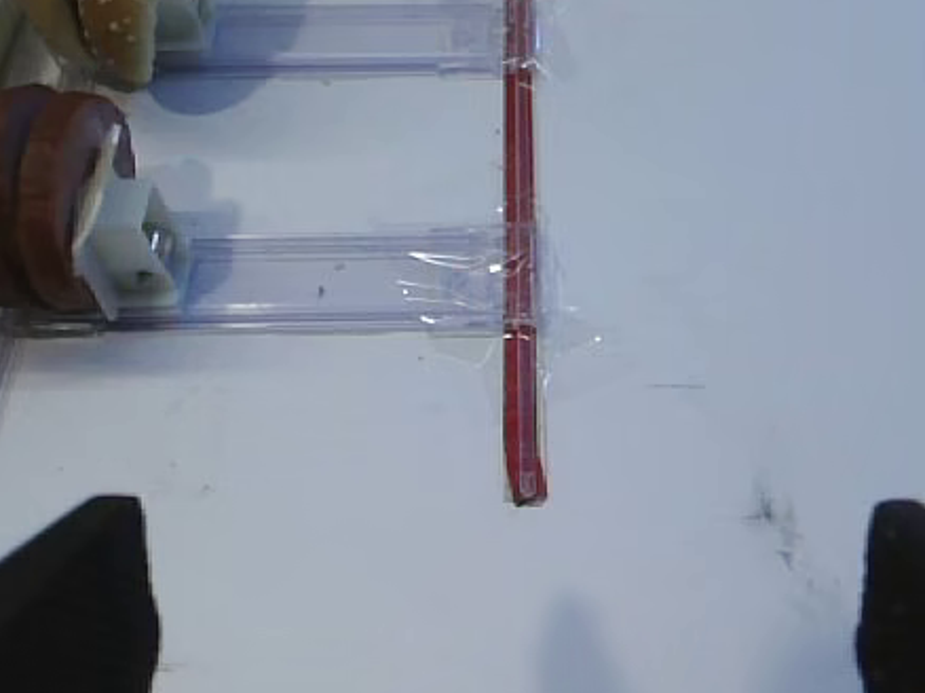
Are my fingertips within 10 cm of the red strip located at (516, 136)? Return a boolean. False
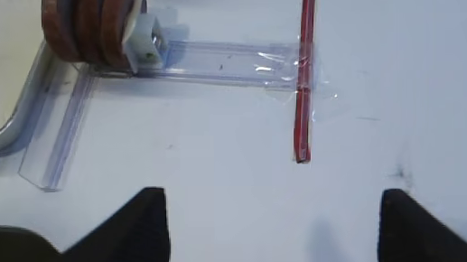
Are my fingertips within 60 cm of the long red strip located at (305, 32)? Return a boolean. True
